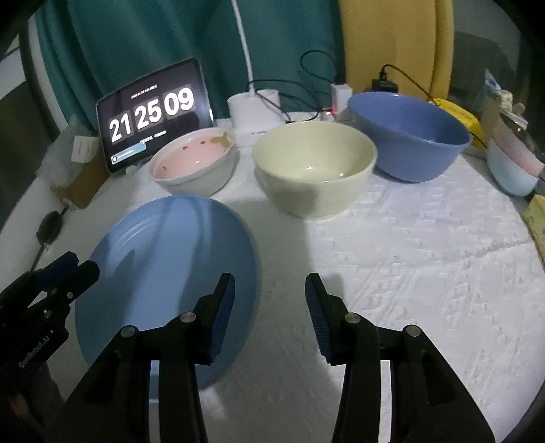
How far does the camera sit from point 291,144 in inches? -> I'd say 9.1 inches.
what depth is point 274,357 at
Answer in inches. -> Its depth is about 5.2 inches.
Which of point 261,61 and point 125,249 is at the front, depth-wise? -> That's point 125,249.
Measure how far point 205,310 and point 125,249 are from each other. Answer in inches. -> Somewhere around 6.7 inches.
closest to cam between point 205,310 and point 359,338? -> That's point 359,338.
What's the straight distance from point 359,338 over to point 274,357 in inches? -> Around 3.7 inches, point to point.
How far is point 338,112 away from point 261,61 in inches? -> Best guess: 6.7 inches.
